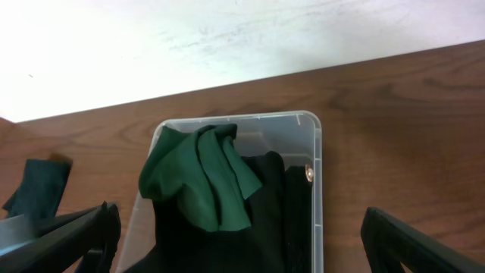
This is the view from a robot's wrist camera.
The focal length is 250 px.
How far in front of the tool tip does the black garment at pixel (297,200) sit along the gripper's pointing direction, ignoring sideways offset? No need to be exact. 18 centimetres
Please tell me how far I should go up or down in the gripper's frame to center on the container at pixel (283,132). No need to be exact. down by 9 centimetres
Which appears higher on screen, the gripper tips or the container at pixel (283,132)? the container at pixel (283,132)
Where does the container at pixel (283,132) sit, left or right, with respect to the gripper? right
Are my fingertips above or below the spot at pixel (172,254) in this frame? above
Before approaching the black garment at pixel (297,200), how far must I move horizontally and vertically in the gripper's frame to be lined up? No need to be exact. right by 7 centimetres and down by 14 centimetres
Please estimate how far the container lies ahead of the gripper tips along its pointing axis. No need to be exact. 29 centimetres
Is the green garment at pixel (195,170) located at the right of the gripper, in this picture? nope
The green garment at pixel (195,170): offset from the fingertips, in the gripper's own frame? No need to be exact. left by 6 centimetres, down by 11 centimetres and forward by 21 centimetres
